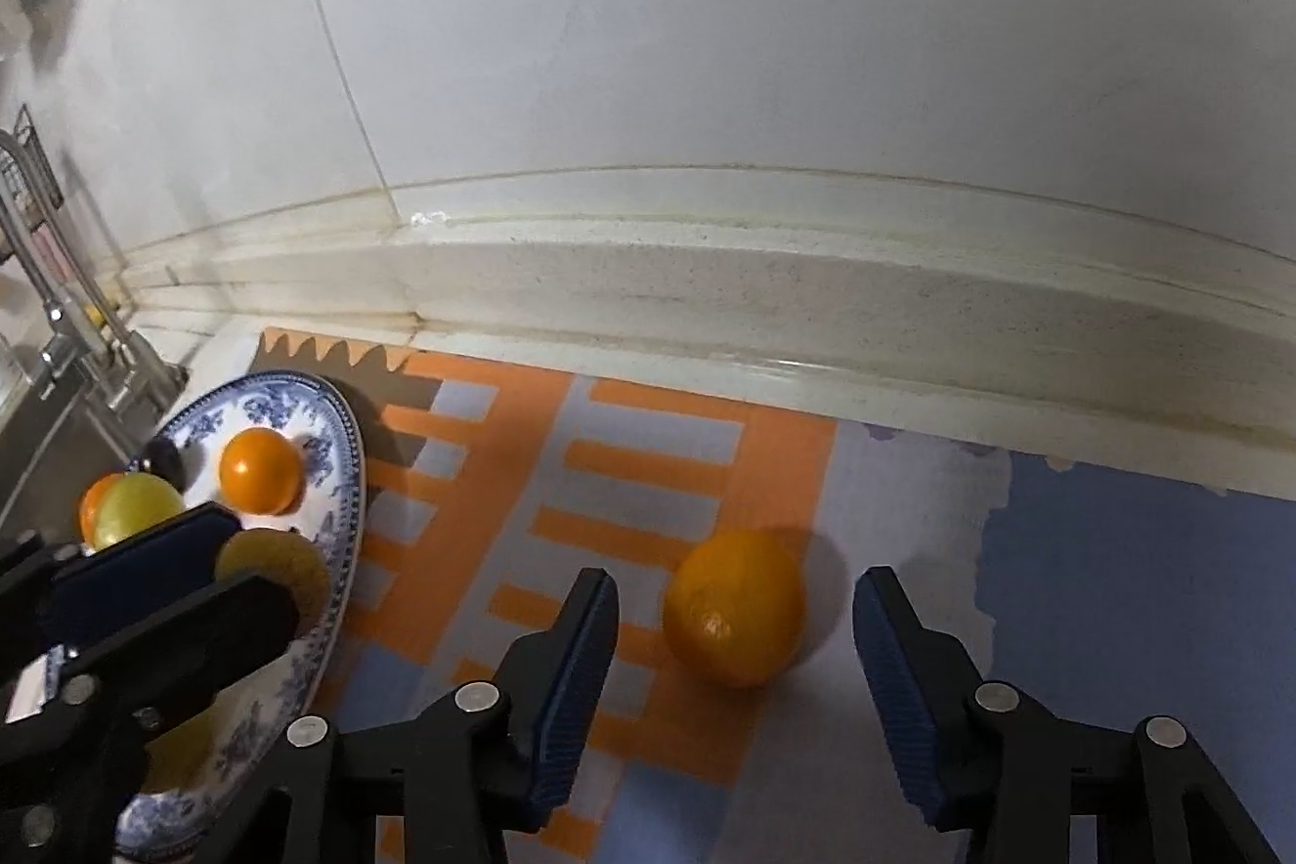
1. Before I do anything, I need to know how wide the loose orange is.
Around 3.1 centimetres, I'd say.
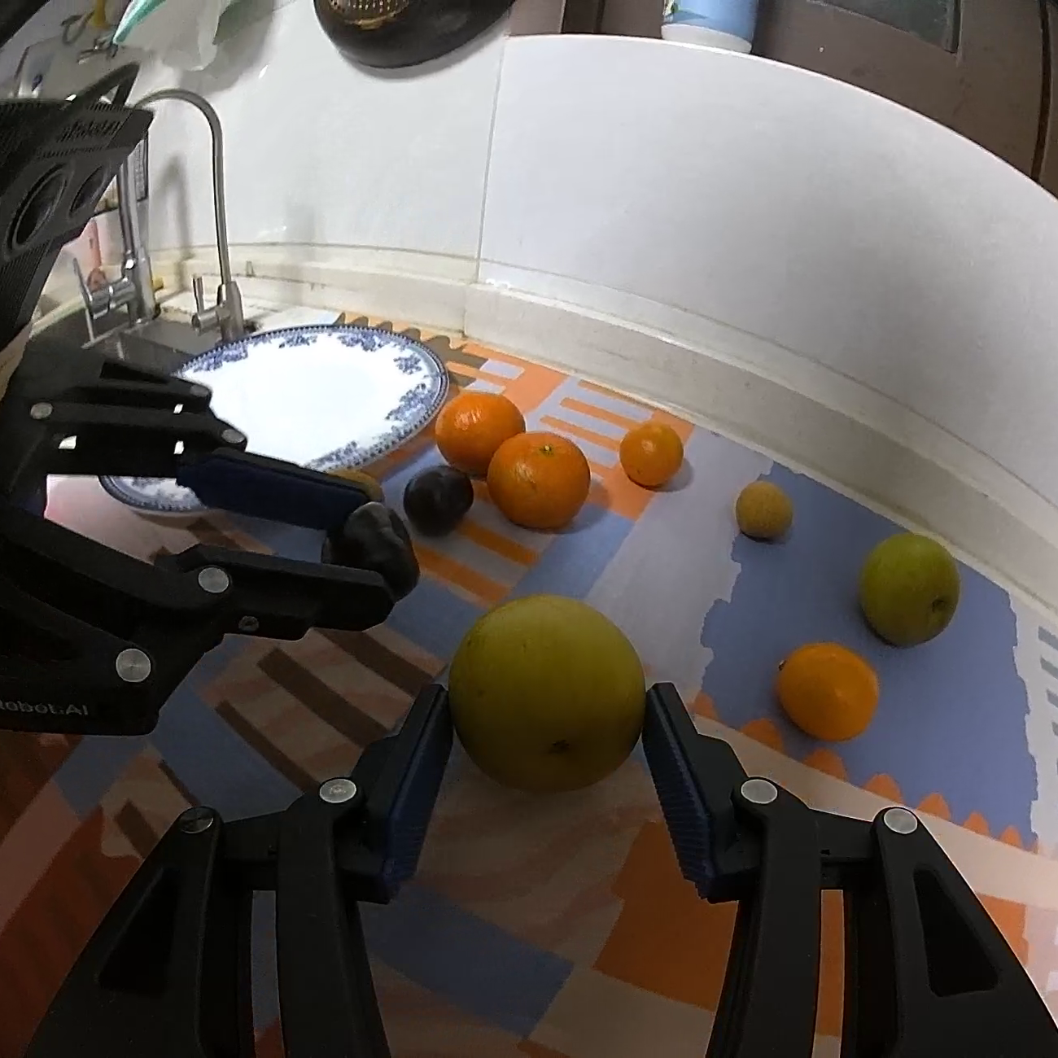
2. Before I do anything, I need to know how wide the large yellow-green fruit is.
Around 4.4 centimetres, I'd say.
